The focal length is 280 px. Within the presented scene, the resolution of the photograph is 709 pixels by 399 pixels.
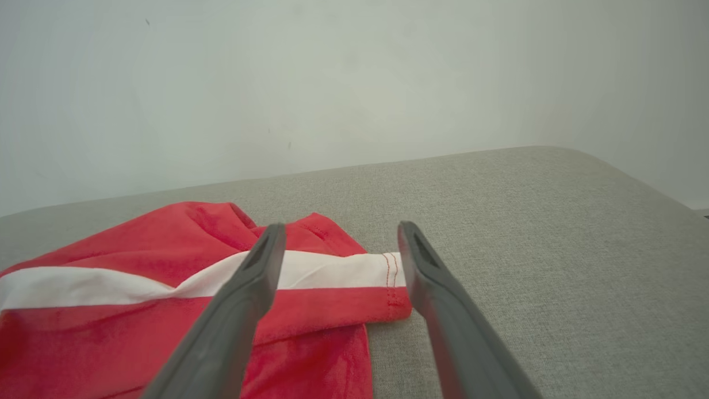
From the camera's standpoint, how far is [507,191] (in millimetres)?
313

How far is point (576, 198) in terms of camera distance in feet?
0.96

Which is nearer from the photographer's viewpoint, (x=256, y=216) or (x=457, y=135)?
(x=256, y=216)

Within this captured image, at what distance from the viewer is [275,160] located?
59.9 cm

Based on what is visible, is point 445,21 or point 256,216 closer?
point 256,216

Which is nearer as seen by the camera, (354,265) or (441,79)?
(354,265)

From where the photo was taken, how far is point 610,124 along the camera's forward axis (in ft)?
1.84

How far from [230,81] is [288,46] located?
0.415 feet

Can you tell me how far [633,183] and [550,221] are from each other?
15.8 cm

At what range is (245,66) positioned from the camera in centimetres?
51.7

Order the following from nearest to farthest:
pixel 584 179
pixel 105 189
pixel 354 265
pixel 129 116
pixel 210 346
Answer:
pixel 210 346, pixel 354 265, pixel 584 179, pixel 129 116, pixel 105 189

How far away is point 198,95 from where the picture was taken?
1.763 ft

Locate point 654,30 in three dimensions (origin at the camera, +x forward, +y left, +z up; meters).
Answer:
(0.481, -0.520, 0.295)

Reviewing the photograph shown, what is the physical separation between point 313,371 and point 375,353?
0.128 feet

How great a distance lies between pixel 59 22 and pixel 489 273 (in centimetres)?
76.3

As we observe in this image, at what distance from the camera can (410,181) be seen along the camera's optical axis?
0.36 m

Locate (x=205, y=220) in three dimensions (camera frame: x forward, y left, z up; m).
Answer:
(0.219, 0.117, -0.017)

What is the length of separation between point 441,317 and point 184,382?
60 millimetres

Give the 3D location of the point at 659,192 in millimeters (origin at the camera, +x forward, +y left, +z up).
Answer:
(301, -338, 8)

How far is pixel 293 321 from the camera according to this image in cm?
16.0

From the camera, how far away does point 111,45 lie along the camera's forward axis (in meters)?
0.49

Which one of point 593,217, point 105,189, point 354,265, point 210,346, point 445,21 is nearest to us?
point 210,346

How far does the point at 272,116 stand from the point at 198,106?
0.459 feet
